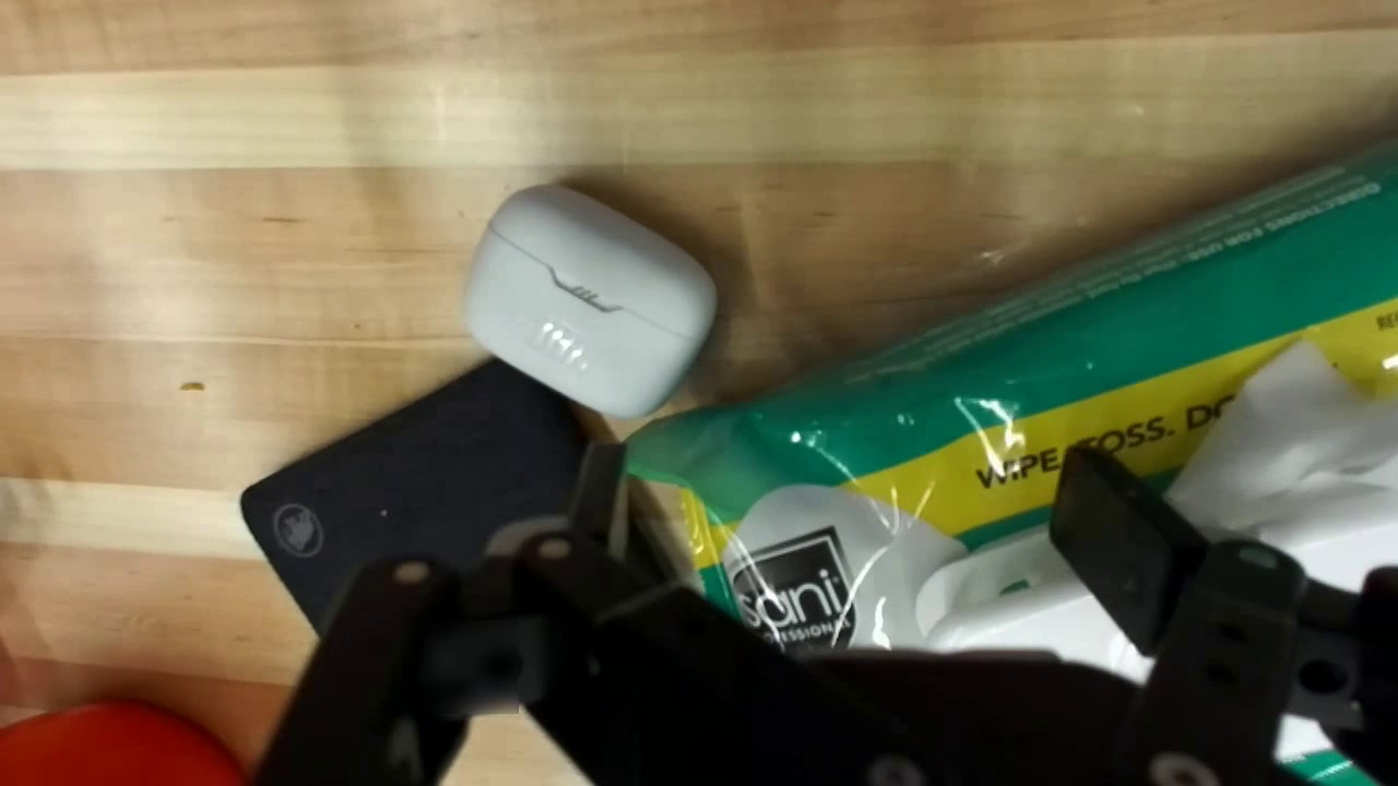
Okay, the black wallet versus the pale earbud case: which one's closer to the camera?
The pale earbud case.

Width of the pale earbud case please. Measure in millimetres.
About 60 mm.

